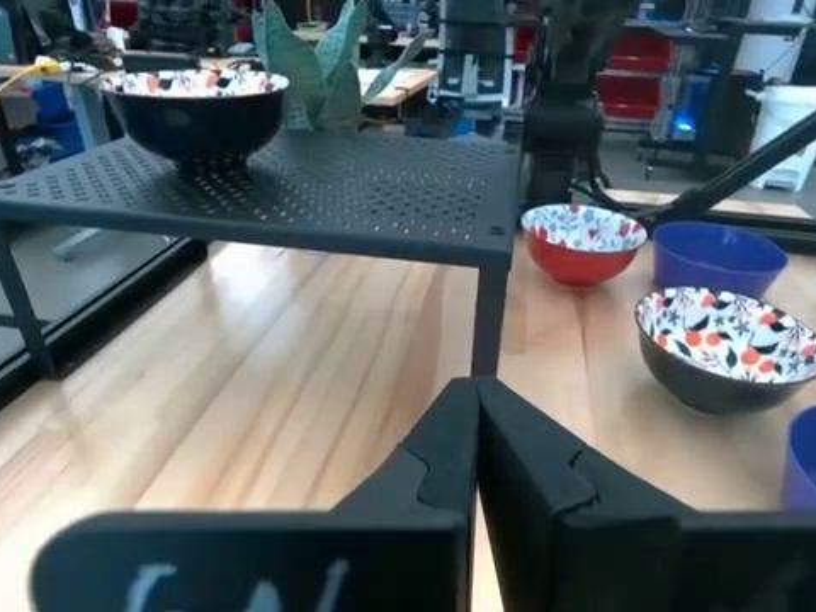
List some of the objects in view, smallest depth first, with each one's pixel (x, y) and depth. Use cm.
- black floral bowl: [196, 119]; 32.7 cm
- green plant: [325, 92]; 51.1 cm
- blue plastic bowl: [716, 257]; 53.9 cm

